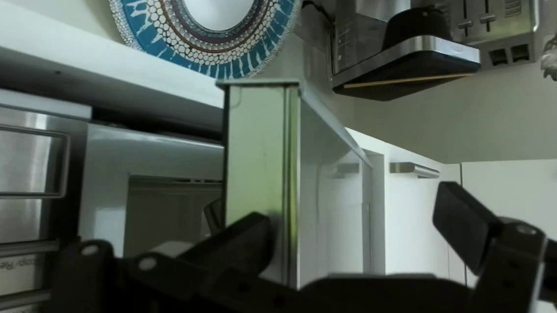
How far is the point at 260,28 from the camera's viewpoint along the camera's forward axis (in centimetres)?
74.0

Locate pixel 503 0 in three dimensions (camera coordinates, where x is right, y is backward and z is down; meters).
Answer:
(0.516, -0.833, -0.358)

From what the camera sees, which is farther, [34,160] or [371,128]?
[371,128]

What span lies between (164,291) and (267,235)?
0.05m

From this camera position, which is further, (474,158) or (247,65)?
(474,158)

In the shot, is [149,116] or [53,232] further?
[149,116]

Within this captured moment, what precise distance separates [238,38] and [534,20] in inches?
25.76

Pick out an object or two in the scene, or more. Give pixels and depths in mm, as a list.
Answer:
- metal bar handle (413, 170): 513 mm

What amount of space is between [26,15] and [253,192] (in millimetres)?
114

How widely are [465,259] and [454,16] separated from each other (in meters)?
0.92

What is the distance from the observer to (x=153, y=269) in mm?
95

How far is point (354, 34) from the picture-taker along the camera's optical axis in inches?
29.35

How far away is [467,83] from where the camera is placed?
3.629 feet

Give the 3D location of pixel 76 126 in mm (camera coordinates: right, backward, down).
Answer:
(-94, -165, -14)

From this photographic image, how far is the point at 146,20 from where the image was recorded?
57.1cm

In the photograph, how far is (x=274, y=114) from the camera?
14.9cm

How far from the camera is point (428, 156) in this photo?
3.869 ft

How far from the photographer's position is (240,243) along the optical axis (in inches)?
4.46
